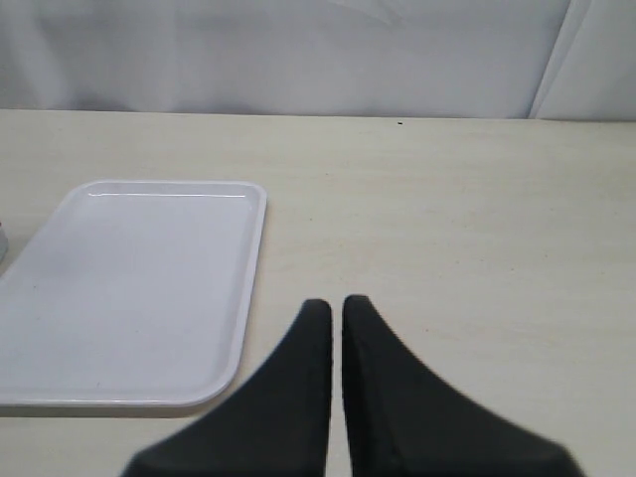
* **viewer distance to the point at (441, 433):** 6.0 cm.
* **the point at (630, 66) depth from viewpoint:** 62.2 cm.
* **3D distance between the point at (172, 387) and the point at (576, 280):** 33.0 cm.
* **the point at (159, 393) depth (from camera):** 32.1 cm.
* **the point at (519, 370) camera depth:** 33.7 cm.
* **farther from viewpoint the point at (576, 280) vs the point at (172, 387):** The point at (576, 280).
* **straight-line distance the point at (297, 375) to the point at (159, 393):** 27.5 cm.
